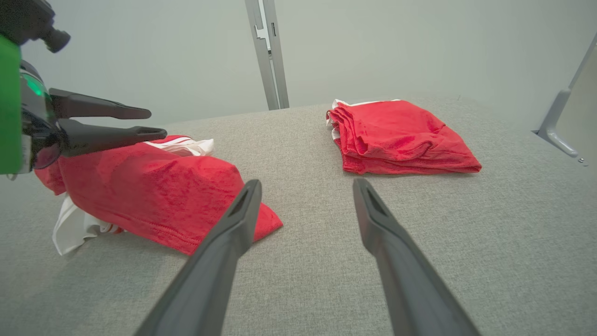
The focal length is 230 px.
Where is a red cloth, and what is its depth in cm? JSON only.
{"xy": [158, 192], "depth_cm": 21.9}
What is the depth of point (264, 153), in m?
0.353
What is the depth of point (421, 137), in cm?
28.0
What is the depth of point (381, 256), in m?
0.075
